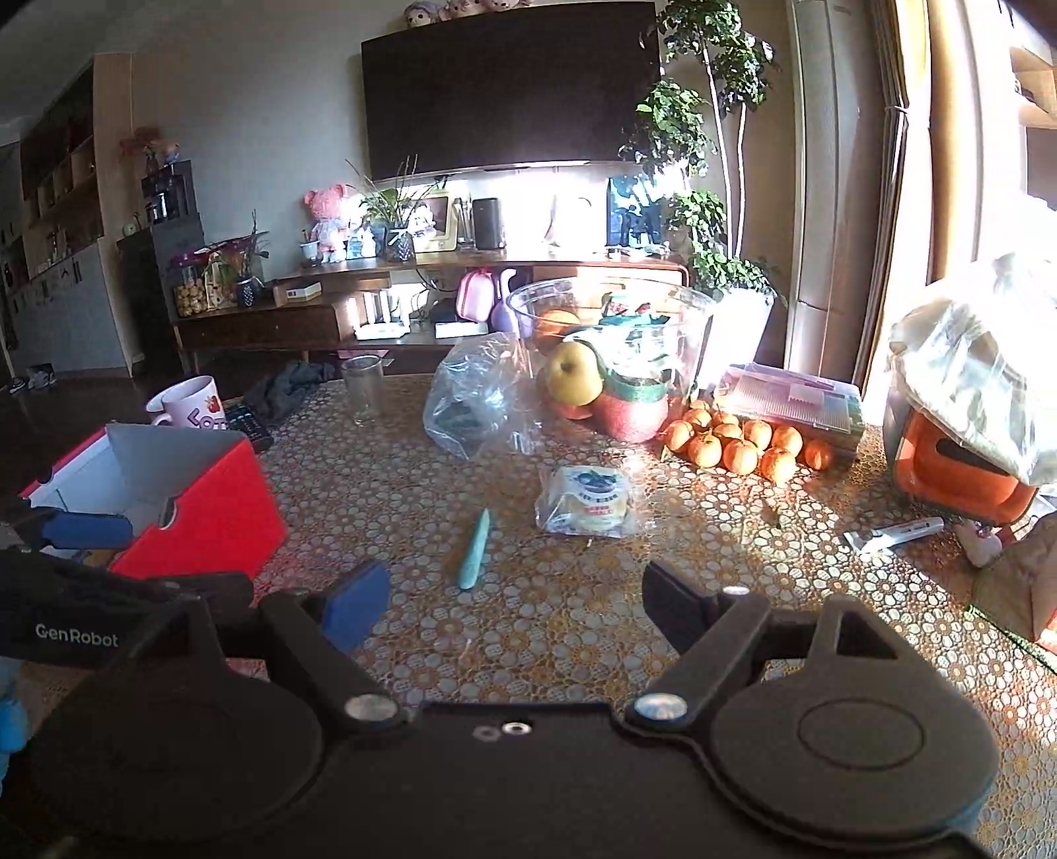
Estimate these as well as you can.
Tell me if the wrapped packet @ column 588, row 502 would slide into a 52 mm opening without touching the sides. True or false?
Answer:
False.
what is distance between the pen @ column 475, row 548 and the wrapped packet @ column 588, row 502
[mm]
Answer:
About 97 mm.
what is distance of the pen @ column 475, row 548 to the camera
[mm]
Answer:
About 388 mm.
Along the viewing direction, how far away is the wrapped packet @ column 588, row 502? [mm]
Answer:
About 385 mm.
